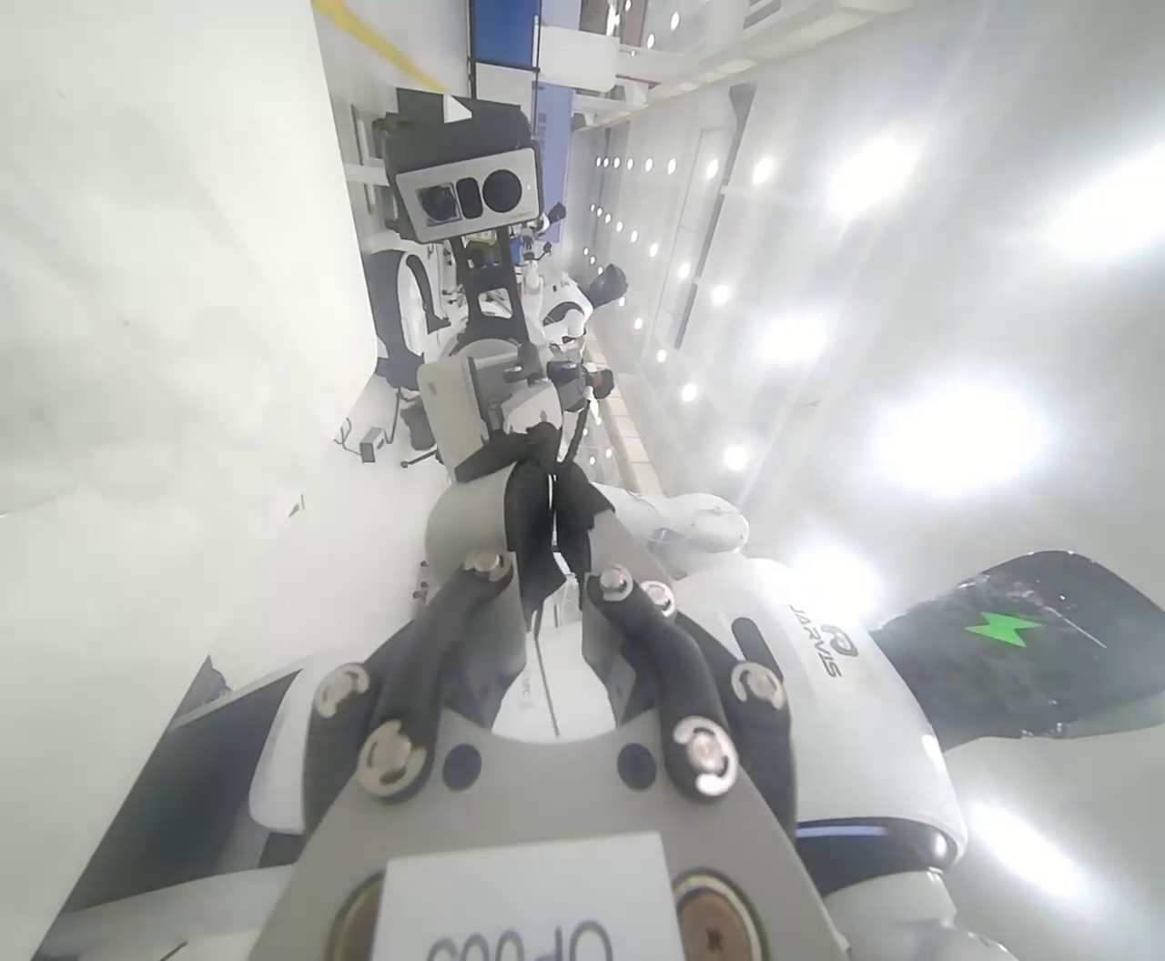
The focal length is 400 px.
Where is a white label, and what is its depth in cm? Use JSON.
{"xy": [596, 899], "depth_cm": 5.0}
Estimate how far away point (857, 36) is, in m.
3.989
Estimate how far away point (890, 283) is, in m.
3.863
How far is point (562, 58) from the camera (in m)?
4.953
